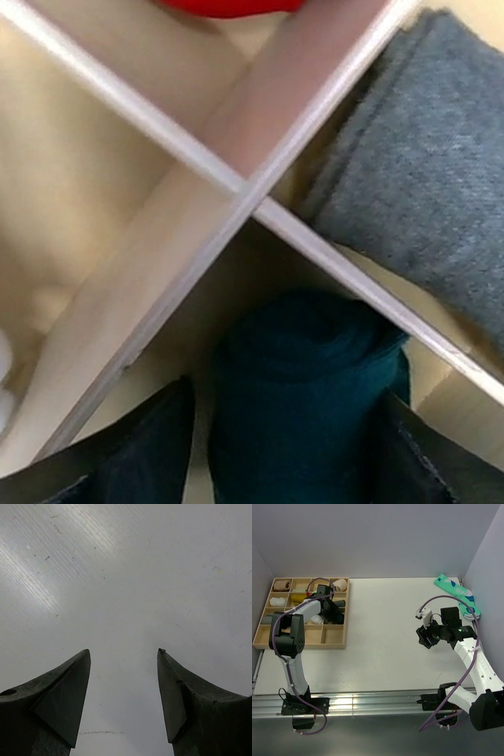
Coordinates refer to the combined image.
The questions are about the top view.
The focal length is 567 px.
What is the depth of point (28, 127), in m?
0.115
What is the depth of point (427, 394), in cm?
18.7
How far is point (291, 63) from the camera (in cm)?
10.3
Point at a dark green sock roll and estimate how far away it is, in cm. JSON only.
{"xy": [299, 483], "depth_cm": 12.3}
